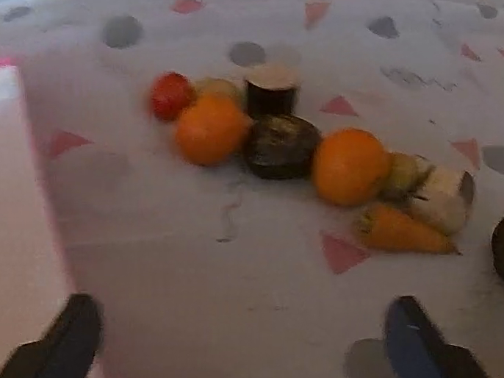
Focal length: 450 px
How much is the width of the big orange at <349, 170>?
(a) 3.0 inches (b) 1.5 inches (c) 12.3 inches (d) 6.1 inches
(b) 1.5 inches
